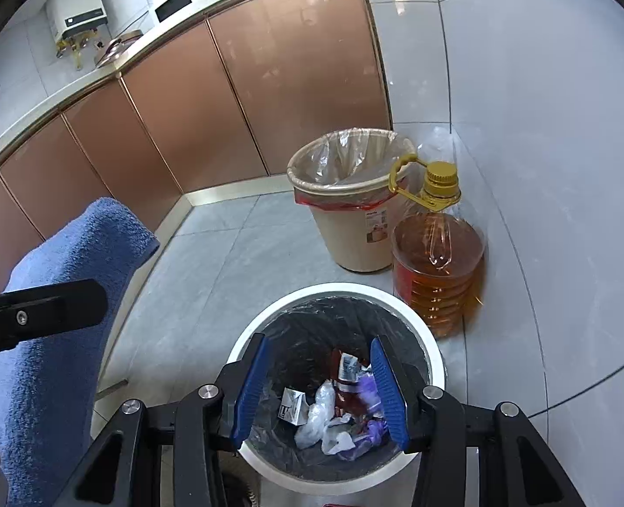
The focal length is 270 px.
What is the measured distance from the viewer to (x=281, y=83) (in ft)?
2.260

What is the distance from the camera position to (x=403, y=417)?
0.066 metres

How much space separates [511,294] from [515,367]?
9.0 cm

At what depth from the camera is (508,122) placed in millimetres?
225

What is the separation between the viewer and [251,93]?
28.57 inches

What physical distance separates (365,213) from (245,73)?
1.952 feet

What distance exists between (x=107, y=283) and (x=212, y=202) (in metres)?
0.969

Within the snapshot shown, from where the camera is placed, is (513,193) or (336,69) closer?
(513,193)

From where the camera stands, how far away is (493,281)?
0.332 m

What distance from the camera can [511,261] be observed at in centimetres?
26.7

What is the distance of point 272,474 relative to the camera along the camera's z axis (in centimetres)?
19.4

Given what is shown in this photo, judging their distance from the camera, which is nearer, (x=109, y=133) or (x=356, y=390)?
(x=356, y=390)

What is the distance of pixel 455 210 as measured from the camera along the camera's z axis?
1.248 ft

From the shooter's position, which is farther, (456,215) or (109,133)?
(109,133)

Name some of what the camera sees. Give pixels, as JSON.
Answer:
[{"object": "pale counter", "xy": [127, 57]}]

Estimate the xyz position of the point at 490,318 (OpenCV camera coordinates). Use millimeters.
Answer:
(272, 95, 337)

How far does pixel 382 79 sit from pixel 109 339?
120.1 centimetres

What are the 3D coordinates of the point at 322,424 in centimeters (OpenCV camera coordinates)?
(1.4, 23.9, 32.3)
